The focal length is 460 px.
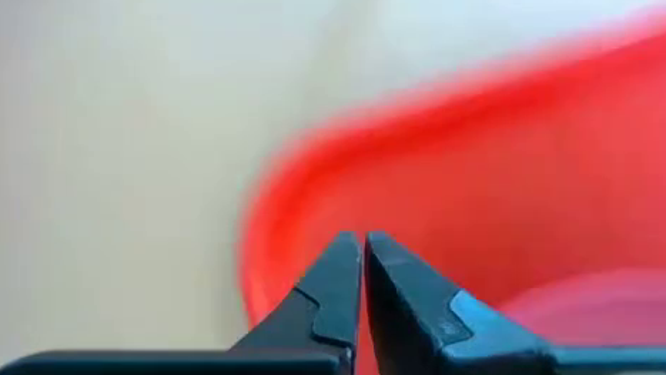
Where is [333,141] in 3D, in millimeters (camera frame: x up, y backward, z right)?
(25, -258, 0)

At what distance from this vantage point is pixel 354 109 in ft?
0.872

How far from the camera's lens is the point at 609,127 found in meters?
0.233

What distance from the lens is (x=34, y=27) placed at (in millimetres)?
322

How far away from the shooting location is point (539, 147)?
0.784 ft

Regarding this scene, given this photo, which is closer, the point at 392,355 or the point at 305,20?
the point at 392,355

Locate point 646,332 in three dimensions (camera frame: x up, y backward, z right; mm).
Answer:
(-66, -212, 142)

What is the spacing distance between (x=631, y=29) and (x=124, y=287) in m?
0.316

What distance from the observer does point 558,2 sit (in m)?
0.257

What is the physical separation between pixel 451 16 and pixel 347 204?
12.5cm

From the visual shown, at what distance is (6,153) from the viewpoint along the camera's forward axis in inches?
12.01

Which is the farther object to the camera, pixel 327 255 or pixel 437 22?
pixel 437 22

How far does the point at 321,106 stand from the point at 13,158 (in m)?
0.211

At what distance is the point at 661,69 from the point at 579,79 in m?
0.038

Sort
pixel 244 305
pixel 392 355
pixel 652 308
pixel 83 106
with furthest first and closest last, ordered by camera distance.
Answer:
pixel 83 106
pixel 244 305
pixel 652 308
pixel 392 355

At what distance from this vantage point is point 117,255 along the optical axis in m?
0.275

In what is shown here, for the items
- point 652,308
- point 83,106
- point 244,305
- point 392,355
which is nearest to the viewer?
point 392,355

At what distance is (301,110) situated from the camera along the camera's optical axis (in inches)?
10.70

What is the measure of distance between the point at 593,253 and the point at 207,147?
0.706 feet

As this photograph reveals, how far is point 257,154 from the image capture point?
27.1cm

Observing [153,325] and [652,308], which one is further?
[153,325]

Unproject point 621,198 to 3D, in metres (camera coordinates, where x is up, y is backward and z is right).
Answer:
(-0.005, -0.227, 0.140)

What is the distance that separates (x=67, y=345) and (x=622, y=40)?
354 mm
